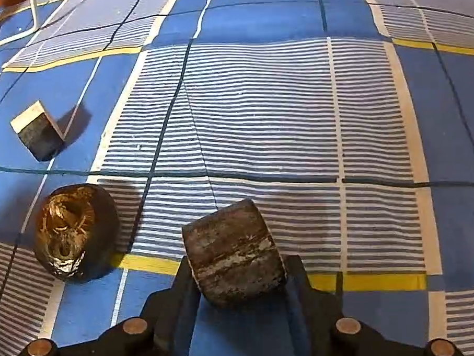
Seen by the camera, which item is not farther right, the short dark cylinder at (234, 259) or the round fruit at (75, 233)? the round fruit
If you number the objects in this photo along a horizontal line so that the round fruit at (75, 233) gets a smaller number than the short dark cylinder at (234, 259), do you start counting from the right or left? left
